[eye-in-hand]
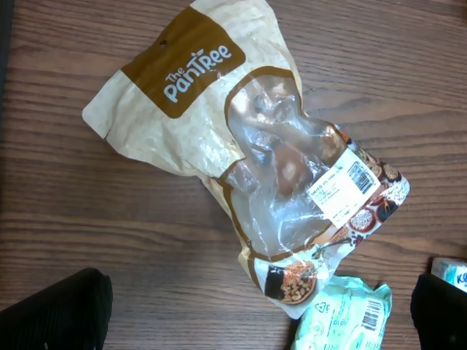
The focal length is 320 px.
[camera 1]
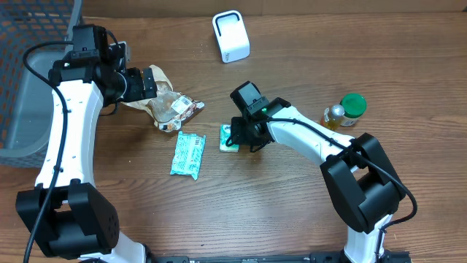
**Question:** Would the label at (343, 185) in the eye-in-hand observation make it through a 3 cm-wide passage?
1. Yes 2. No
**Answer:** 2.

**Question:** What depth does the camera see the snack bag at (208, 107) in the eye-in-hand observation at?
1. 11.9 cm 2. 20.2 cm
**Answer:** 2.

